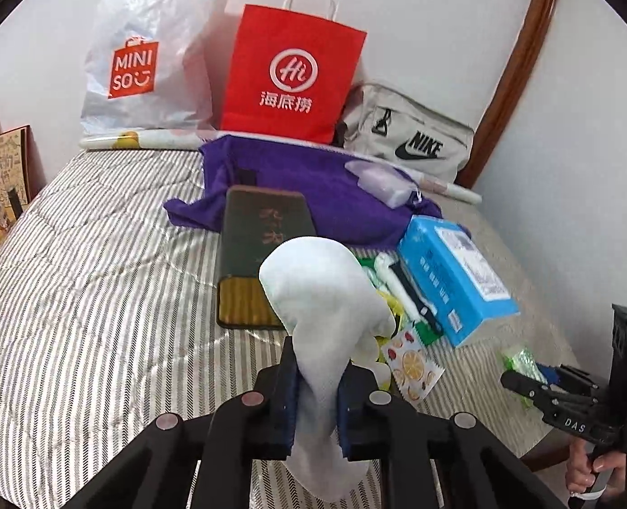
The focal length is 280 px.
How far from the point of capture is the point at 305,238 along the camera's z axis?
11.9 cm

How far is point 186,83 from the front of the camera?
354 mm

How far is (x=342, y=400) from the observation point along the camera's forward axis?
75mm

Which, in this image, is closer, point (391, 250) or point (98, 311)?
point (98, 311)

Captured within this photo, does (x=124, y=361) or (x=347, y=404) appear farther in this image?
(x=124, y=361)

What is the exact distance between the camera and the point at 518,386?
18.1 cm

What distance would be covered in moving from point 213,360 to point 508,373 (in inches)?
10.25

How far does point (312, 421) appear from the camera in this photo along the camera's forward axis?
3.20 inches

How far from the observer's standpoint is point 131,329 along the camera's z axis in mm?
179

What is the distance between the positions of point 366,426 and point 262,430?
0.095ft

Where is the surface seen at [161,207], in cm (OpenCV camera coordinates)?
(-18.2, -6.0, 29.5)

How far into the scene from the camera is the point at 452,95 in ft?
1.992

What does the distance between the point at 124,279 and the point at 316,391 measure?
0.710 feet

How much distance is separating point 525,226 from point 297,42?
0.696 meters

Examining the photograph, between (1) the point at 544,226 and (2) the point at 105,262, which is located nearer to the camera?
(2) the point at 105,262

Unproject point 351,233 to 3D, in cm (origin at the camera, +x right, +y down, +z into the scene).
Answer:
(4.4, -2.4, 32.0)

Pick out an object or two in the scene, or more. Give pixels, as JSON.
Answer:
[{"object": "white wall", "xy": [431, 29]}]

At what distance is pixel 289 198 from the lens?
261 millimetres
